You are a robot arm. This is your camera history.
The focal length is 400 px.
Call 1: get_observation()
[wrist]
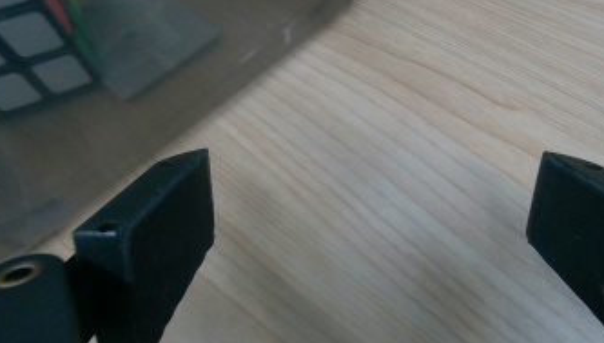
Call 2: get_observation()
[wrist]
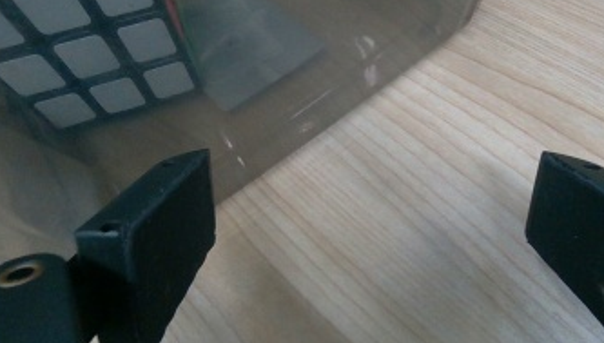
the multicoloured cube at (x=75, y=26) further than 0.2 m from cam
No
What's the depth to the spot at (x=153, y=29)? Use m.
0.124 m
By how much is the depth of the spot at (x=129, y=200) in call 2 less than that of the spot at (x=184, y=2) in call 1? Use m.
0.117 m
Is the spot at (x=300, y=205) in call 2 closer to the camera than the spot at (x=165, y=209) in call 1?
No
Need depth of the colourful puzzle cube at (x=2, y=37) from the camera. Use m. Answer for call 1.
0.132 m
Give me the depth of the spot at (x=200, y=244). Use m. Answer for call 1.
0.089 m
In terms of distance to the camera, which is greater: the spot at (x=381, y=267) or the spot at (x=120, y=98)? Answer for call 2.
The spot at (x=120, y=98)
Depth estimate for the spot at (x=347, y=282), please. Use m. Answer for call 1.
0.119 m
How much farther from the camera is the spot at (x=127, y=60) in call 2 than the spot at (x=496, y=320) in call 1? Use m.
0.021 m
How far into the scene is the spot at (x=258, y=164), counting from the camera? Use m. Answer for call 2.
0.140 m
